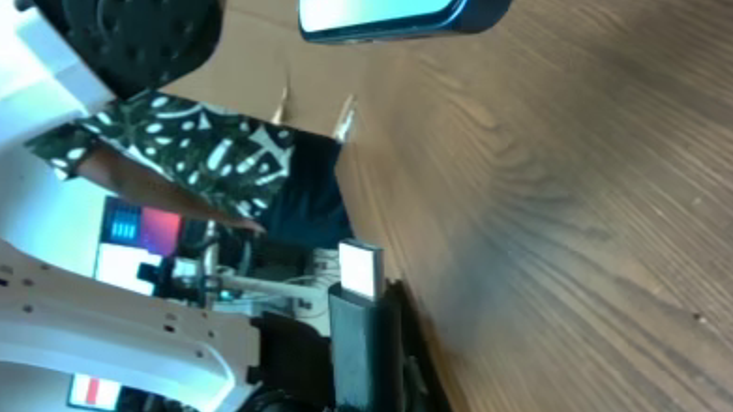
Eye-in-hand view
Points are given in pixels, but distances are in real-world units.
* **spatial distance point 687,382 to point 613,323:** 5.9cm.
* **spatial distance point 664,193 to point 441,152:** 31.1cm.
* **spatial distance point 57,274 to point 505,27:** 41.2cm.
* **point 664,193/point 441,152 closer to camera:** Point 664,193.
